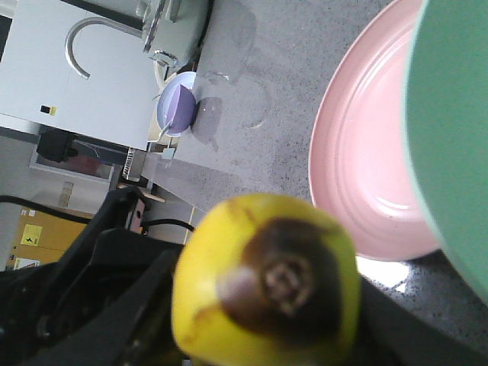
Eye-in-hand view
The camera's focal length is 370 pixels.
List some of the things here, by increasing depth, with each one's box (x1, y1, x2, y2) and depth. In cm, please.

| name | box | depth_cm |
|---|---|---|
| light green bowl | [405, 0, 488, 303] | 15.5 |
| pink plate | [309, 0, 439, 261] | 31.1 |

